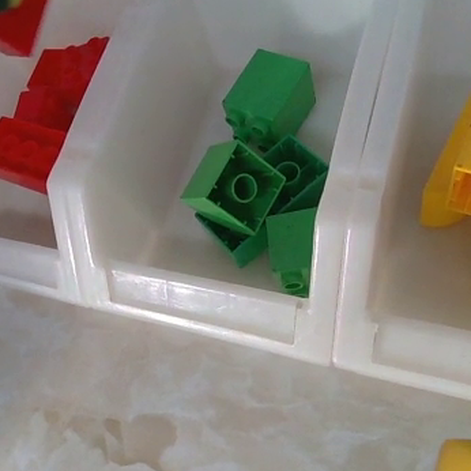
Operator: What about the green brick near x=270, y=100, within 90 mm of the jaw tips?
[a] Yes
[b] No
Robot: [b]
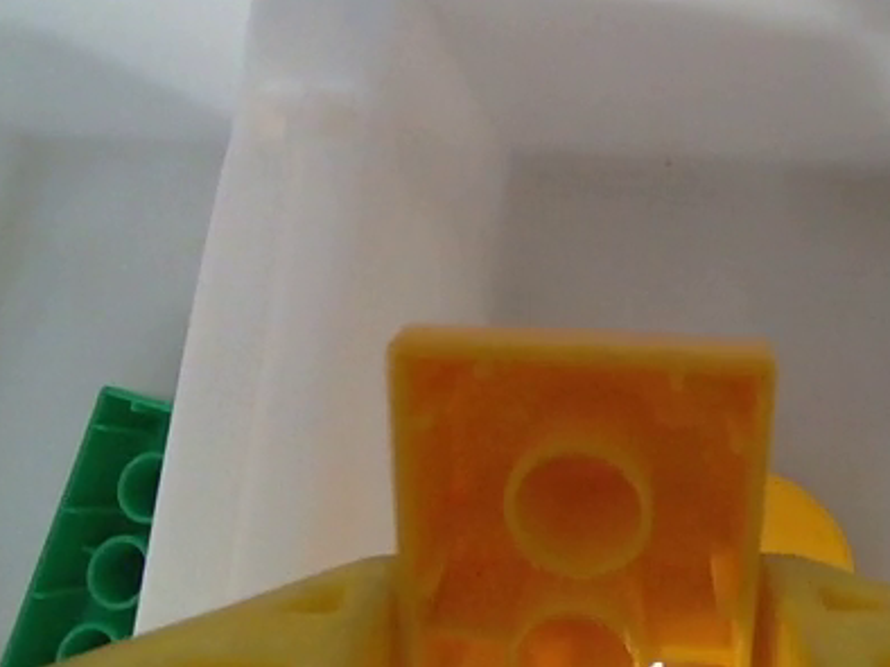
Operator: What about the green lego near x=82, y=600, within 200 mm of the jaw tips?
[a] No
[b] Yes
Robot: [b]
